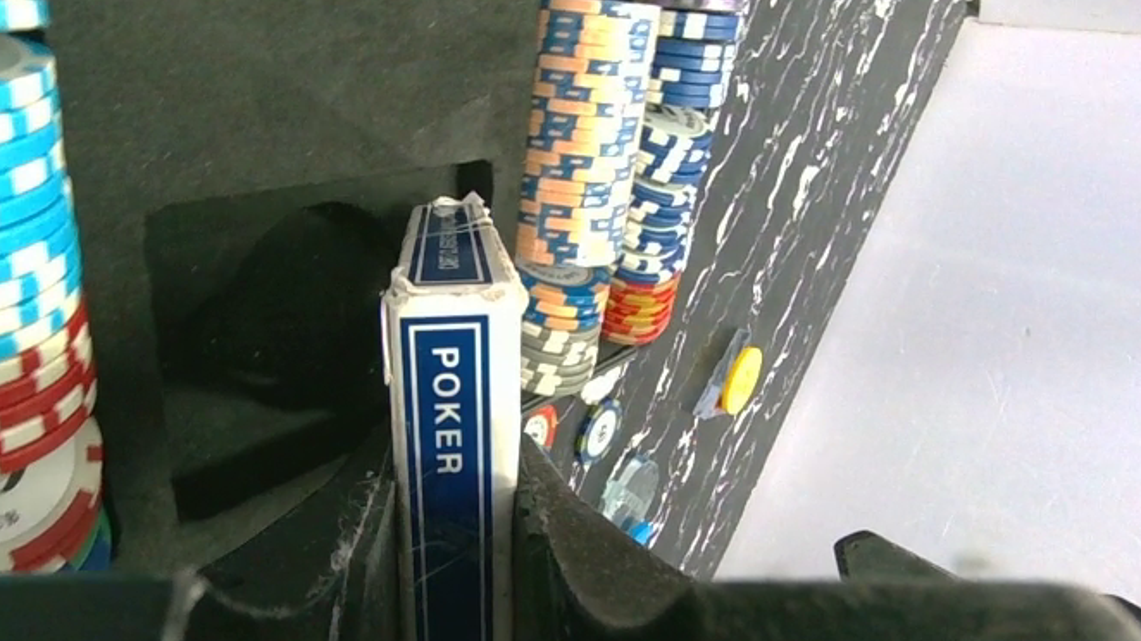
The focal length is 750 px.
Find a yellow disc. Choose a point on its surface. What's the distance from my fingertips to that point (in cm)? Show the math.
Where the fingertips would meet: pixel (455, 446), depth ≈ 14.9 cm
Yellow disc: pixel (741, 379), depth ≈ 52.7 cm
Forward = object depth - fingertip depth = 52.7 - 14.9 = 37.8 cm
Right of the fingertips ≈ 19.7 cm
Down from the fingertips ≈ -0.2 cm
Straight-line distance = √(forward² + right² + down²) = √(37.8² + 19.7² + (-0.2)²) = 42.6 cm
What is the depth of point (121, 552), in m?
0.14
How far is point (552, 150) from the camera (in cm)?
19.1
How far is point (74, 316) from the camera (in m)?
0.11
